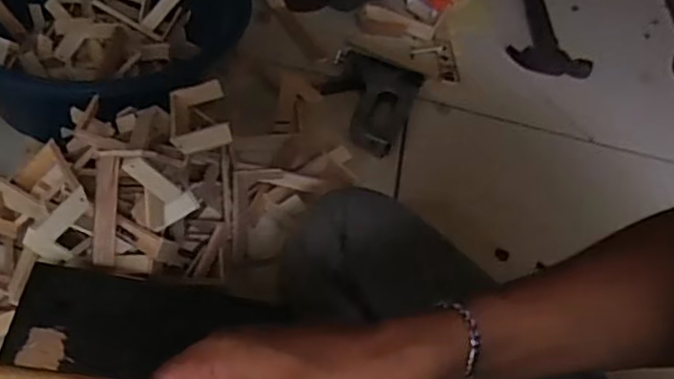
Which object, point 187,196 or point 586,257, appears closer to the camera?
point 586,257

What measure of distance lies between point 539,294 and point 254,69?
0.577 meters

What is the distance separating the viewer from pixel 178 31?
2.814 feet

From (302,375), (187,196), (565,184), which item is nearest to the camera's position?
(302,375)

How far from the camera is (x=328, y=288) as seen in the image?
58.5cm

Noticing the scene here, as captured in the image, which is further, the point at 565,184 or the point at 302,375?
the point at 565,184

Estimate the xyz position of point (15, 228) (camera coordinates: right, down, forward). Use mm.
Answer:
(-292, 36, 574)

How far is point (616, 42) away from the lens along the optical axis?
1126 millimetres

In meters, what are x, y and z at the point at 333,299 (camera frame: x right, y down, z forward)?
(-0.006, 0.092, 0.582)

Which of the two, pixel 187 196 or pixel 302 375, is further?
pixel 187 196

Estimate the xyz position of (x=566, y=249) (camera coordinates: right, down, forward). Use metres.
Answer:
(0.238, 0.066, 0.808)

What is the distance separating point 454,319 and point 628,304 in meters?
0.099

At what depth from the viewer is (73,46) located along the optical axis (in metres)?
0.741

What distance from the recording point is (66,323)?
0.461 meters

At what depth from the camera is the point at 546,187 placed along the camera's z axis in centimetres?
87.6

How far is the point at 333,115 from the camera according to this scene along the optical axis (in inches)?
34.84

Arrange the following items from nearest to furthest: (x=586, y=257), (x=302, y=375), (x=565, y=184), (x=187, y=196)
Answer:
(x=302, y=375)
(x=586, y=257)
(x=187, y=196)
(x=565, y=184)

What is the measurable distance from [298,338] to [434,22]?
2.610ft

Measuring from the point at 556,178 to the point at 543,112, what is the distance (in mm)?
115

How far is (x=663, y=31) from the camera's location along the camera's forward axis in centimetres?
117.6

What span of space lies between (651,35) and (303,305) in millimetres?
834

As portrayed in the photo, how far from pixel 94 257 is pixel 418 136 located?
47.1 centimetres

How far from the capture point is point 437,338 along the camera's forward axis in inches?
13.37
